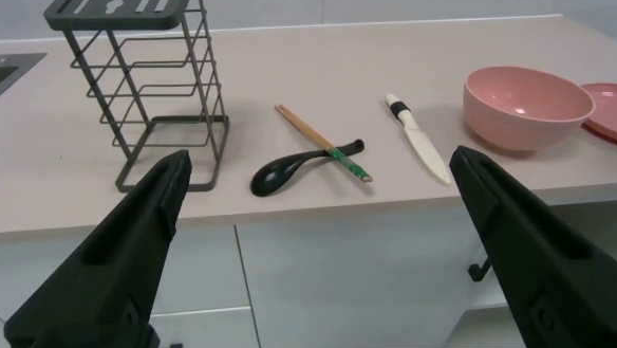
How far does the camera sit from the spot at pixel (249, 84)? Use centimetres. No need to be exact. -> ~62 centimetres.
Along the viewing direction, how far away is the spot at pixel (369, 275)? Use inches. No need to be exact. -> ~20 inches.
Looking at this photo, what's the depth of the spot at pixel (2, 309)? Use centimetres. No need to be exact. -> ~48 centimetres.
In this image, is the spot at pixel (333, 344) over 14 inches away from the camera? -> Yep.
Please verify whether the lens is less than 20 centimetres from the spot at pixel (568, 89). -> Nope.
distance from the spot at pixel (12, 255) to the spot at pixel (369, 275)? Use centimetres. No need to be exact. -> ~46 centimetres.
